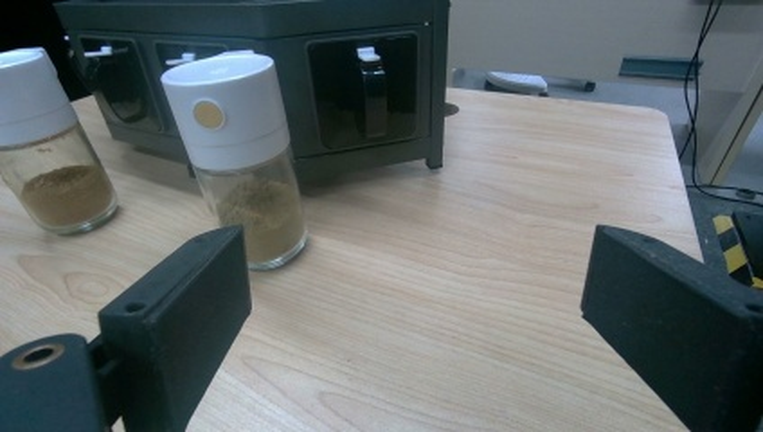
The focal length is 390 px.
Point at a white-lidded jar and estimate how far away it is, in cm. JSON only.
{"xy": [220, 89], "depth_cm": 16.9}
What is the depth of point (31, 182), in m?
0.255
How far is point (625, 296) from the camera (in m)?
0.082
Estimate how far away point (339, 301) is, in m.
0.224
